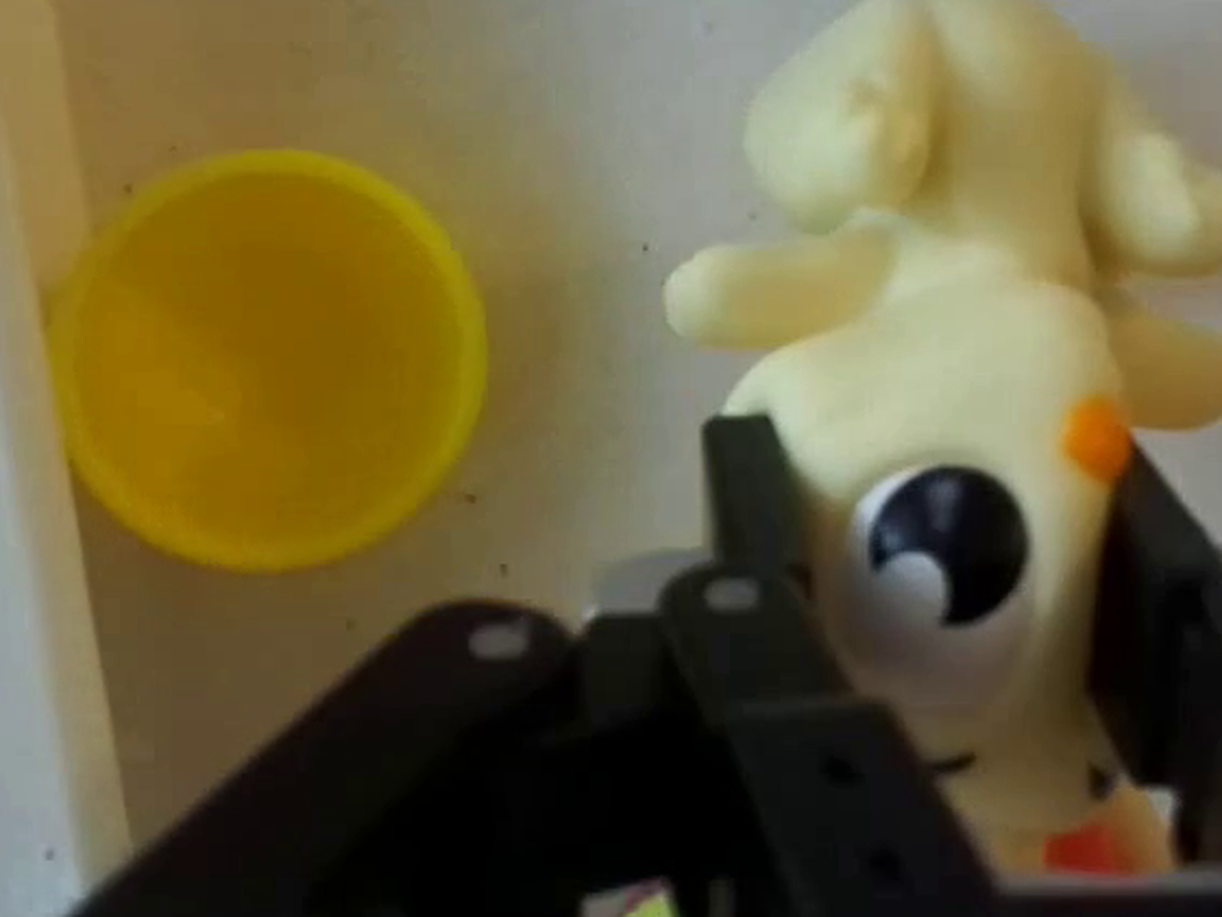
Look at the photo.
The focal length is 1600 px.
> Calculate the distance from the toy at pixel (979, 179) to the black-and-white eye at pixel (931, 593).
Around 0.044 m, point to point.
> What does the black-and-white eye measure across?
Close to 0.017 m.
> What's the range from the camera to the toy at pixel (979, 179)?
I'd say 0.163 m.
